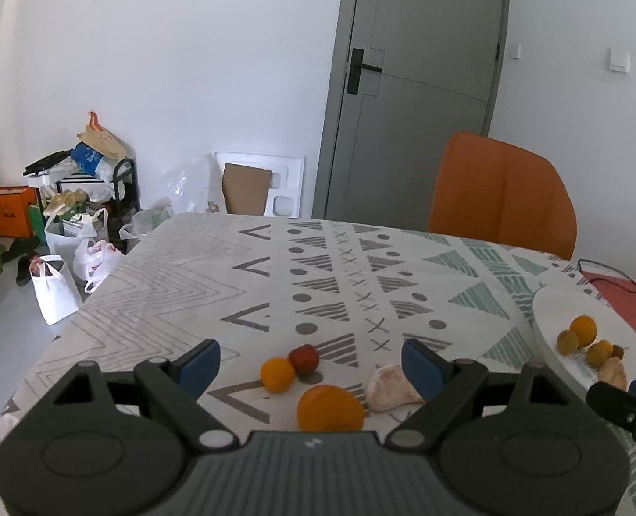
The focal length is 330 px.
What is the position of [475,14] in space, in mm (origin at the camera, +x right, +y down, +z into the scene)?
(820, -1273, 1194)

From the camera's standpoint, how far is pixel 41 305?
3.288 feet

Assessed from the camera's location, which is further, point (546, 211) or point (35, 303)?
point (35, 303)

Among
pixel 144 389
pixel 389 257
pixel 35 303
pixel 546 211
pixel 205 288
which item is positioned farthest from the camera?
pixel 35 303

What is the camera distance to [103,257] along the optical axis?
1.185 metres

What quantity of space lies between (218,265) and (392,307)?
0.191m

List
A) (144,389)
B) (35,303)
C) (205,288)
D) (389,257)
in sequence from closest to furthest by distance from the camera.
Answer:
(144,389) → (205,288) → (389,257) → (35,303)

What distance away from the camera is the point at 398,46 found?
51.60 inches

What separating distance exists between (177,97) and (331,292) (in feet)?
5.060

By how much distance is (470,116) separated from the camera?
58.61 inches

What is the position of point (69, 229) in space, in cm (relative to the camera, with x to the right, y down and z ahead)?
(-119.6, -14.8, 123.4)

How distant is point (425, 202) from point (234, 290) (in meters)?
1.598

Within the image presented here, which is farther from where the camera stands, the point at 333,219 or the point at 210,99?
the point at 333,219

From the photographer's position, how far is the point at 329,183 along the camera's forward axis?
65.39 inches

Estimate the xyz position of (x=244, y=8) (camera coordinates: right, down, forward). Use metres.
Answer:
(-0.342, -1.197, 1.197)

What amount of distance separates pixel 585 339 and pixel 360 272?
0.285m

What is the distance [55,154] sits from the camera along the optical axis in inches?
53.21

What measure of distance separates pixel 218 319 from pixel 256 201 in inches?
55.67

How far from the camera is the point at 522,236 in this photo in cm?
74.1

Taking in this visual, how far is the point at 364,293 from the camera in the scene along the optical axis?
331 mm

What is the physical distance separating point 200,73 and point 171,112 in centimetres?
25.4

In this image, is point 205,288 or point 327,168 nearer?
point 205,288

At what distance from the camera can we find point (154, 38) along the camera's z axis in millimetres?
1221
